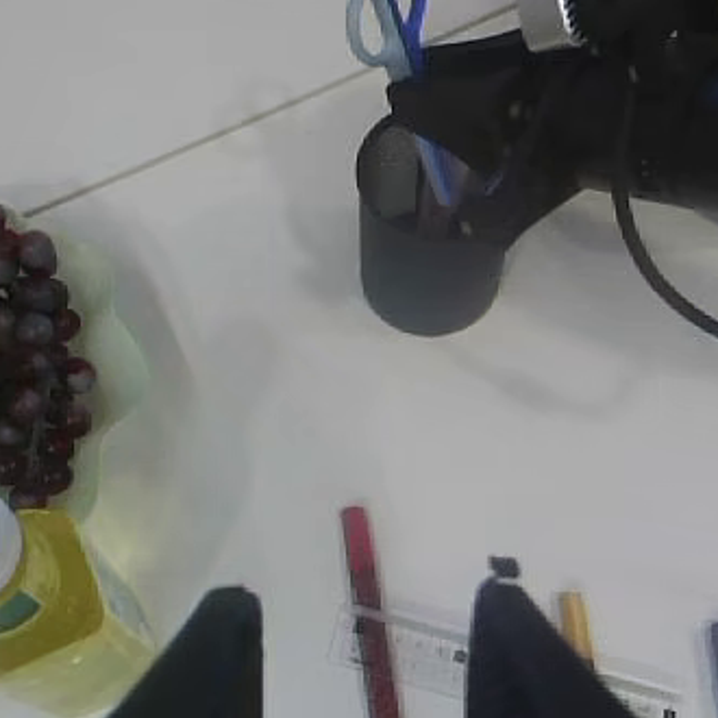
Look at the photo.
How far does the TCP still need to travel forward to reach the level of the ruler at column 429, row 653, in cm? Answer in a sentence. Looking down the gripper's axis, the fingertips are behind the ruler at column 429, row 653 by 34.2 cm.
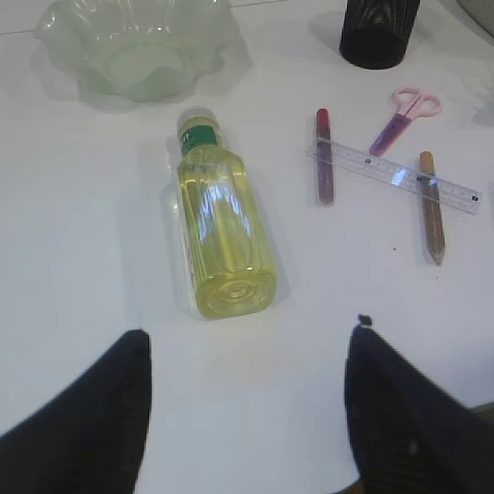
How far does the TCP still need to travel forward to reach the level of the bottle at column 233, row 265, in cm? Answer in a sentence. Looking down the gripper's axis, the fingertips are behind the bottle at column 233, row 265 by 23.0 cm.
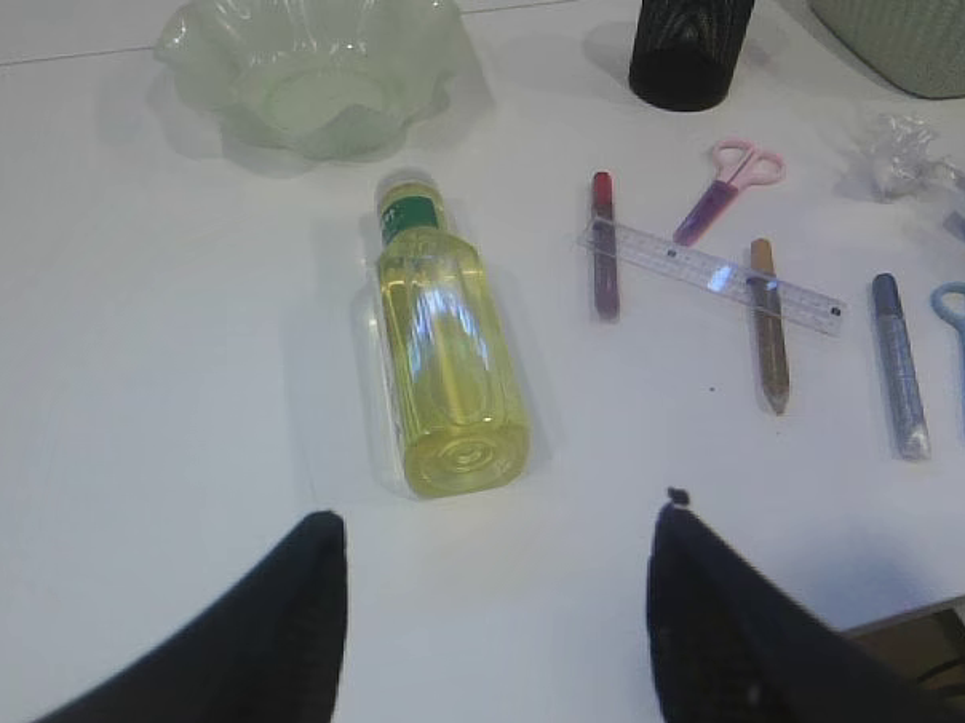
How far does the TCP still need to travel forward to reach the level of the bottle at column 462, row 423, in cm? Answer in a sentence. Looking down the gripper's axis, the fingertips are behind the bottle at column 462, row 423 by 22.4 cm.
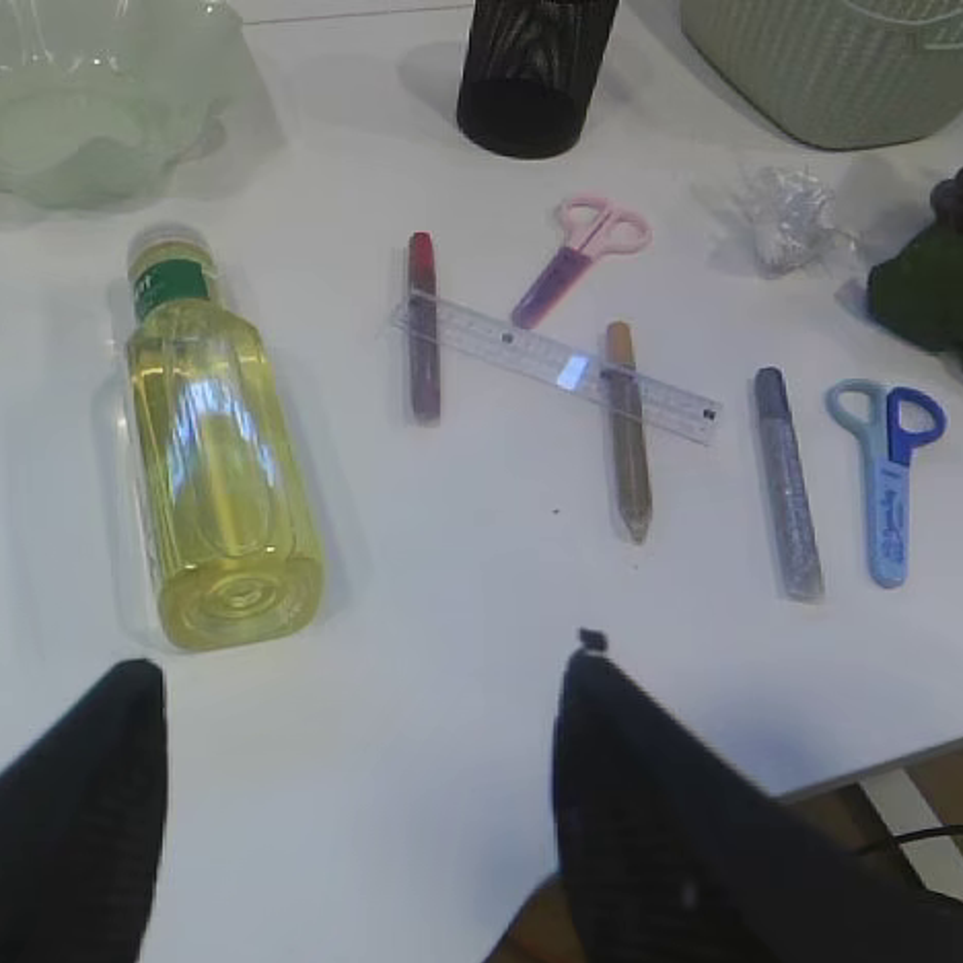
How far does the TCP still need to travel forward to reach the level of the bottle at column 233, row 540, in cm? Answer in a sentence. Looking down the gripper's axis, the fingertips are behind the bottle at column 233, row 540 by 22.4 cm.
